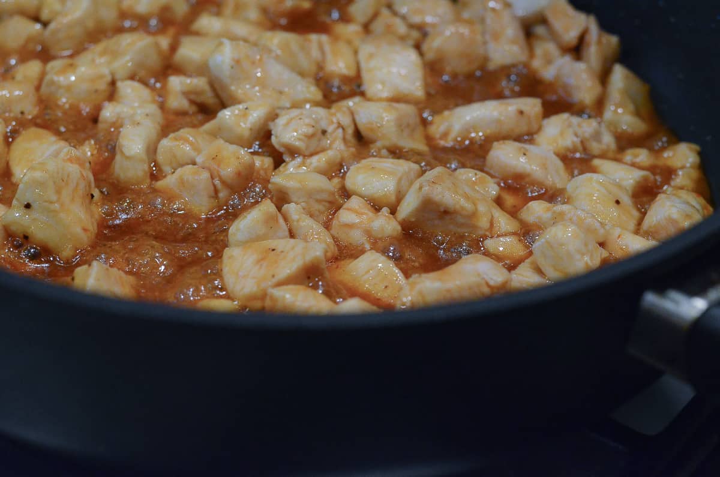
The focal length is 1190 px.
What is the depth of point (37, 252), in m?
0.383
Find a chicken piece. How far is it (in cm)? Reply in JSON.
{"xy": [451, 207], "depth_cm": 38.7}
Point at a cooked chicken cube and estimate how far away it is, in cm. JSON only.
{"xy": [487, 121], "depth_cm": 44.6}
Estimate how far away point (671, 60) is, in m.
0.472
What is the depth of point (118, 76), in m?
0.460
